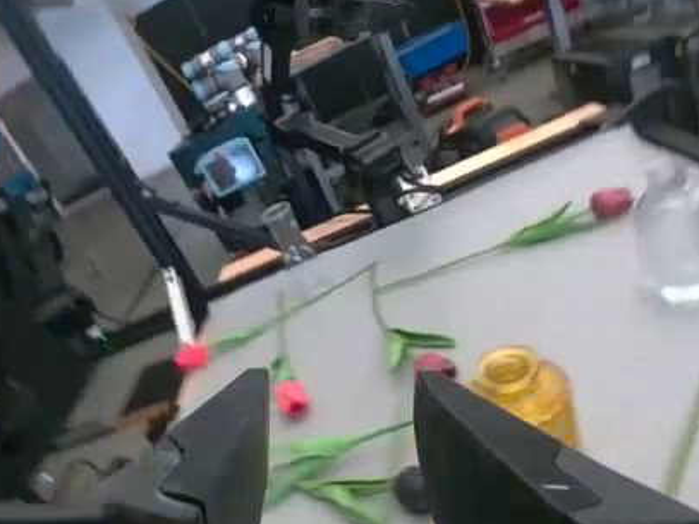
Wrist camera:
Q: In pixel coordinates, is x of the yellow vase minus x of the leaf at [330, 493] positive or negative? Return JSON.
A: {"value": "positive"}
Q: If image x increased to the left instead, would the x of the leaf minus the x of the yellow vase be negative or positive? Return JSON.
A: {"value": "positive"}
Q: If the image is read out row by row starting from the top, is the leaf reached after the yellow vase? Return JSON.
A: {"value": "yes"}
